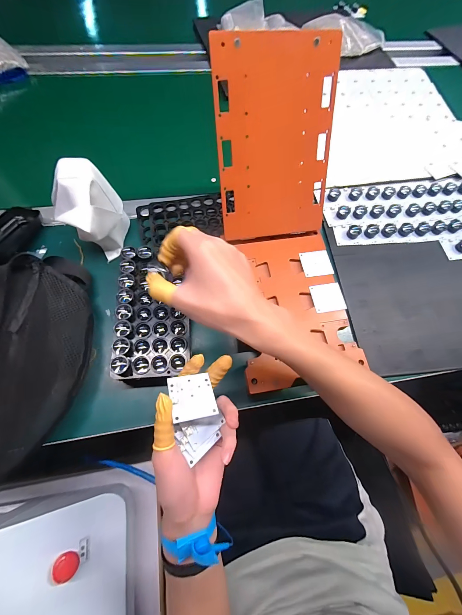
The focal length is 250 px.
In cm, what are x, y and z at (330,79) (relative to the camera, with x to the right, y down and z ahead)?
(12.5, -28.9, 32.1)

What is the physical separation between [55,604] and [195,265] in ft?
1.498

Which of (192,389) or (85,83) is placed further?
(85,83)

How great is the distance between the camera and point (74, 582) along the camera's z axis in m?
0.336

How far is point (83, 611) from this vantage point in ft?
1.096

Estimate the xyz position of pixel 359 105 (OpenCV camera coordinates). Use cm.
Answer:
(29.8, -46.7, 58.5)

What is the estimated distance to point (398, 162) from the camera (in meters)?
0.551

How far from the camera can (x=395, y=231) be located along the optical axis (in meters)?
0.460

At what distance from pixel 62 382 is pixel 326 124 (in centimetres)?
48.8

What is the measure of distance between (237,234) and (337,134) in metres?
0.392

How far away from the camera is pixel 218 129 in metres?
0.325

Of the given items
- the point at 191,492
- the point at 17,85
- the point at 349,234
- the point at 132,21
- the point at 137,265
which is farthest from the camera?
the point at 132,21

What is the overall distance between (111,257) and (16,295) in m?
0.139

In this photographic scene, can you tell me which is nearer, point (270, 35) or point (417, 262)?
point (270, 35)

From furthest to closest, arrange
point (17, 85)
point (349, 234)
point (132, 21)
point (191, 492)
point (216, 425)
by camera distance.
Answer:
point (132, 21) > point (17, 85) > point (349, 234) > point (216, 425) > point (191, 492)

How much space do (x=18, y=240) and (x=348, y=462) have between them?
27.08 inches

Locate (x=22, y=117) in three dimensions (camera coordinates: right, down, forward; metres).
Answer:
(-0.549, -0.502, 0.670)

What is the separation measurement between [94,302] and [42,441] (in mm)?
190

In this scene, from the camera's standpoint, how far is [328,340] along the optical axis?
0.362 metres

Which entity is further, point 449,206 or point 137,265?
point 449,206

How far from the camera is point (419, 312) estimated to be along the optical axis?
432 mm

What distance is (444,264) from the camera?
46.4 centimetres

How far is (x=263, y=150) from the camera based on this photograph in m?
0.348
